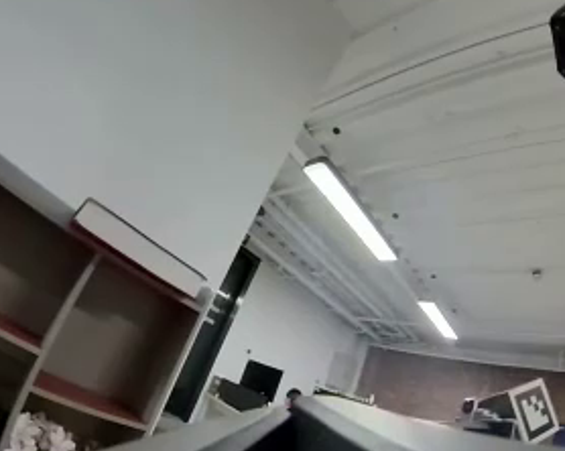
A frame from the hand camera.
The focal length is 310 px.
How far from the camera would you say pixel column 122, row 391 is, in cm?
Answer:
57.2 cm.
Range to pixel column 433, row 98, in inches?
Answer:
63.6 in.
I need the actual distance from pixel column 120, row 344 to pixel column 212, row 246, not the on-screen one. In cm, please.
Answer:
34.1 cm.
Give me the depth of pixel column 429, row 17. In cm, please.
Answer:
126.5 cm.
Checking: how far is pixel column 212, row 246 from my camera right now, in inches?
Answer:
31.9 in.
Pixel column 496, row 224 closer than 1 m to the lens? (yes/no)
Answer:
No.
